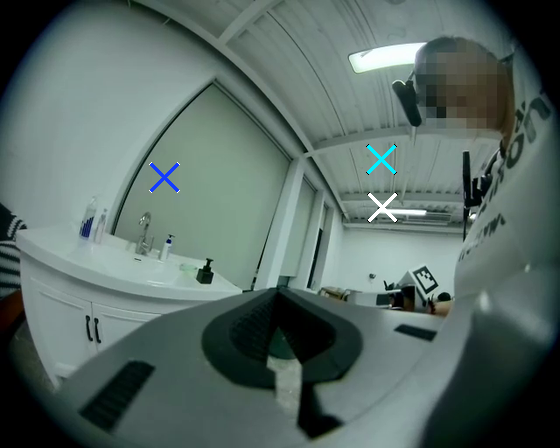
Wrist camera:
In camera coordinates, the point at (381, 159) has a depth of 5.7 feet.
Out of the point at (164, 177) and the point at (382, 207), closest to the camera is the point at (164, 177).
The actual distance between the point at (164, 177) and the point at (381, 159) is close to 9.3 feet.
